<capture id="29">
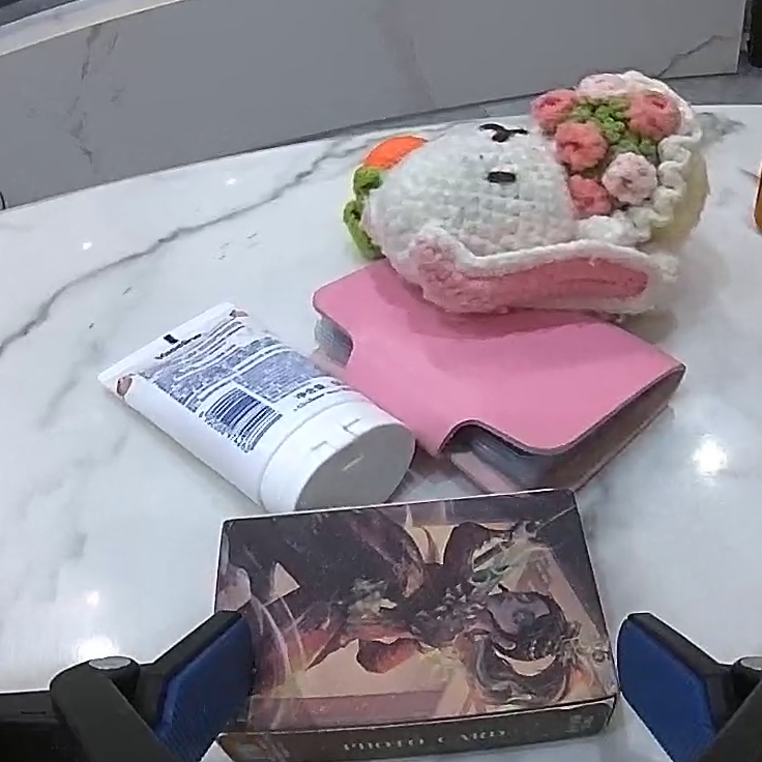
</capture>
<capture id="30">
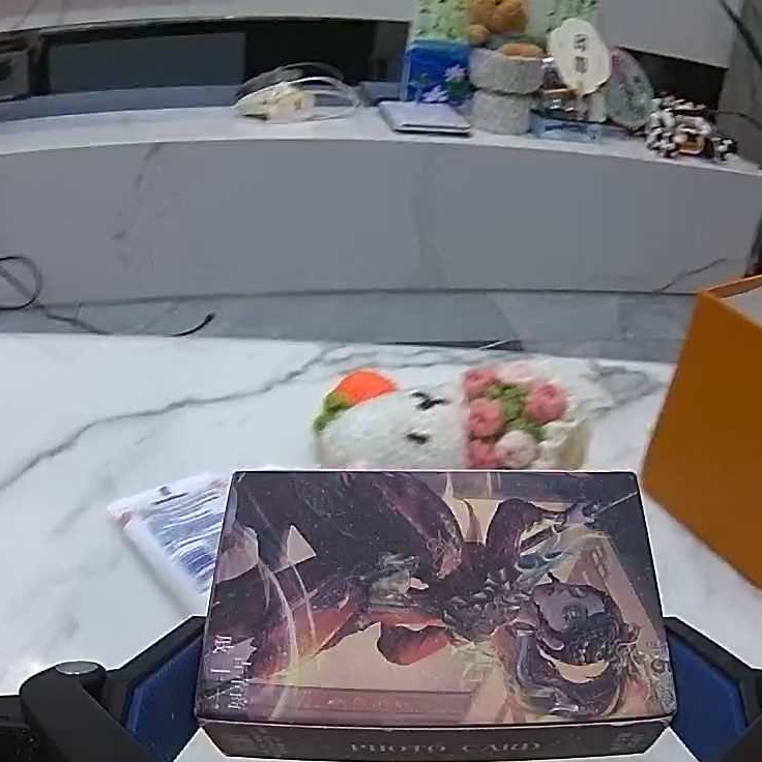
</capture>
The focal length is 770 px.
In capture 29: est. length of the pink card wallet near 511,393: 10.5 cm
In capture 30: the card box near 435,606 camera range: 12.3 cm
